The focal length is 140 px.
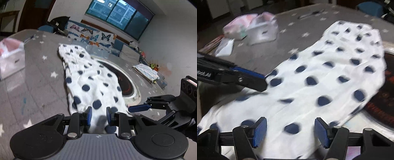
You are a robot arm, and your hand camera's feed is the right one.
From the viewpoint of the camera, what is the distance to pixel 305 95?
0.712 feet

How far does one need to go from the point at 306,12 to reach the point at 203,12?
4.815 m

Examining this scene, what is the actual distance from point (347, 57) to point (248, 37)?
0.972 ft

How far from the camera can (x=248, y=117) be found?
0.184 meters

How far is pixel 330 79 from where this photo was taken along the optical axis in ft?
0.805

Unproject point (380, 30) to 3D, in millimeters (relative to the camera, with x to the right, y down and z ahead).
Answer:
(310, -185, 430)

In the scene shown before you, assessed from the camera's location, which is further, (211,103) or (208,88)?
(208,88)

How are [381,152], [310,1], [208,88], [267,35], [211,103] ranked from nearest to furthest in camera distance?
[381,152] → [211,103] → [208,88] → [267,35] → [310,1]

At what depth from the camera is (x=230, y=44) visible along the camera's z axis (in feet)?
1.373

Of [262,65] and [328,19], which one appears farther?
[328,19]

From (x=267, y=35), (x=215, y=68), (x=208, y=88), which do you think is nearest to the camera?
(x=215, y=68)

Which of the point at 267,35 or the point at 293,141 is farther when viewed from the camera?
the point at 267,35

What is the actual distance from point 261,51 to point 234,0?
483.4 centimetres

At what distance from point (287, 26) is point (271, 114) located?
1.303 feet

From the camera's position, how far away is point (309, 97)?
0.213 meters

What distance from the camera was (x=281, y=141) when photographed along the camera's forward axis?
17.2 centimetres

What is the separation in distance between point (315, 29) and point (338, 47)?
177mm

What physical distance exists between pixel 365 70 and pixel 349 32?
182mm

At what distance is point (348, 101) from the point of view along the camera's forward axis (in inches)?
7.86

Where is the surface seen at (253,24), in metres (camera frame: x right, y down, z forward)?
(-0.127, -0.171, 0.397)

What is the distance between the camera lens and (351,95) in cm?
20.5

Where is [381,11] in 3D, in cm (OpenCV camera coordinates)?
(91.7, -73.9, 119.9)

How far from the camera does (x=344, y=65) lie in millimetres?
270
